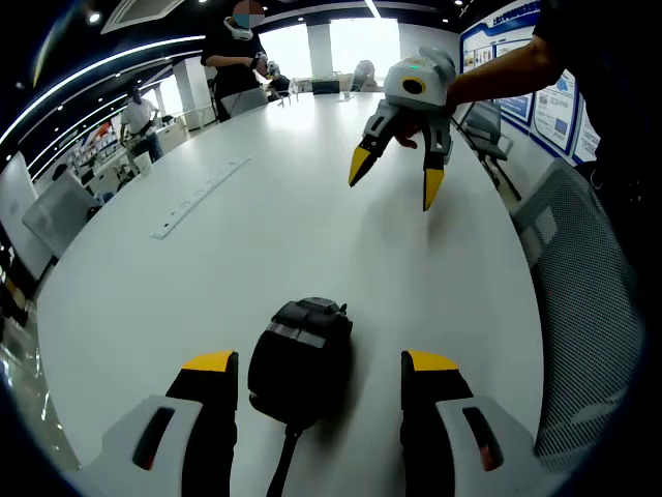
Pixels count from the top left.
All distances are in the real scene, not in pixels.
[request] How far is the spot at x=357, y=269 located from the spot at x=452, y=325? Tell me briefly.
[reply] That's roughly 4.8 in.
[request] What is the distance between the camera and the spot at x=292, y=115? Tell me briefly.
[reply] That's 32.7 in.
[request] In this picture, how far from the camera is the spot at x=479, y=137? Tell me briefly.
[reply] Around 73.0 in.
